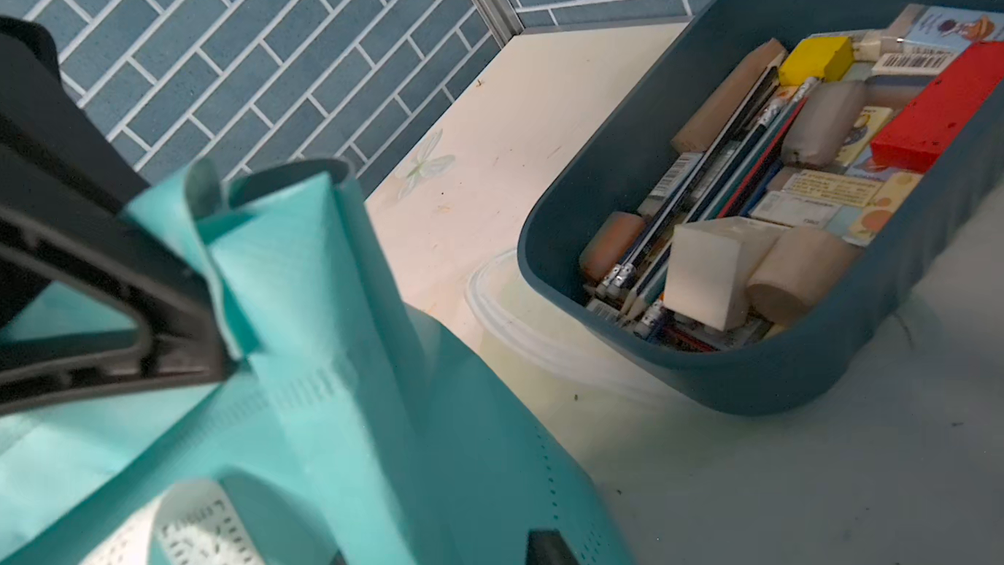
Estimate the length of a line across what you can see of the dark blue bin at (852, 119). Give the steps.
Physical size ≈ 17.9 cm
Edge pixels: (710, 4), (970, 215)
Size in pixels = √((970 - 710)² + (215 - 4)²) = 335 px
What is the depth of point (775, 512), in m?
0.194
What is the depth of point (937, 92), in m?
0.220
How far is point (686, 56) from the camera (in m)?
0.310
